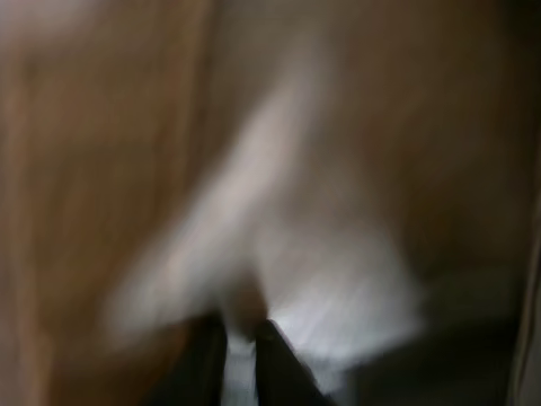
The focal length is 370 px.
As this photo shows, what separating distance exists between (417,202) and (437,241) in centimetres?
1.6

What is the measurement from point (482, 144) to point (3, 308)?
0.134 metres

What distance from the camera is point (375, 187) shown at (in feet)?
0.339

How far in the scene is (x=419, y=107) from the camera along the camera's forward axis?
101 millimetres

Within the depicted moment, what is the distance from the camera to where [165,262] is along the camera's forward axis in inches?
3.51

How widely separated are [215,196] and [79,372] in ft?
0.187

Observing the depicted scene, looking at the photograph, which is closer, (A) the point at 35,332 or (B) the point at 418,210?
(A) the point at 35,332

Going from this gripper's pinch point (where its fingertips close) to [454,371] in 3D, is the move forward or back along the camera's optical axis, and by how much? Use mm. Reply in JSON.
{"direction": "forward", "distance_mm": 38}

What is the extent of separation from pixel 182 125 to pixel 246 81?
0.059 feet

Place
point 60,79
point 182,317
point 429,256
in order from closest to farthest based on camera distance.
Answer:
point 60,79
point 182,317
point 429,256

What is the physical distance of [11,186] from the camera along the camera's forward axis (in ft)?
0.241

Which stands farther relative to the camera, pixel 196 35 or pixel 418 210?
pixel 418 210

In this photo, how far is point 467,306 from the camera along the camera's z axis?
126 mm

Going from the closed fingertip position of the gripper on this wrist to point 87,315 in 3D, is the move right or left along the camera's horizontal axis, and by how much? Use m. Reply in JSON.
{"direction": "left", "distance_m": 0.036}

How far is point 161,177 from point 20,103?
3.2 centimetres

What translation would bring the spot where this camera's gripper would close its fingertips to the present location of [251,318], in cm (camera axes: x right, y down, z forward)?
(0.4, -0.2, 0.6)

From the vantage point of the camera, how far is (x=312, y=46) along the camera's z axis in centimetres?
8.7

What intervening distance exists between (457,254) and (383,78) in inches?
2.40

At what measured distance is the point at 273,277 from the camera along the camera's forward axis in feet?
0.328

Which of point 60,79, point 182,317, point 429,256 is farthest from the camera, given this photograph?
point 429,256

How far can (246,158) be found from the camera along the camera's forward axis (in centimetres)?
8.9

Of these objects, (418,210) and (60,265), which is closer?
(60,265)

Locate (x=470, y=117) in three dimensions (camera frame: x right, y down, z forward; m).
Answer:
(0.056, -0.024, 0.108)

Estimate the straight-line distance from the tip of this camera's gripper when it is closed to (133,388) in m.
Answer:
0.032

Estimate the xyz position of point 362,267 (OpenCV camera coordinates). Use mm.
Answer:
(26, 19, 109)

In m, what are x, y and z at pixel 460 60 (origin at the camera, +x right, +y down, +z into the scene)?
(0.050, -0.038, 0.102)

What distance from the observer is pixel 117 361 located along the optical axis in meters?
0.092
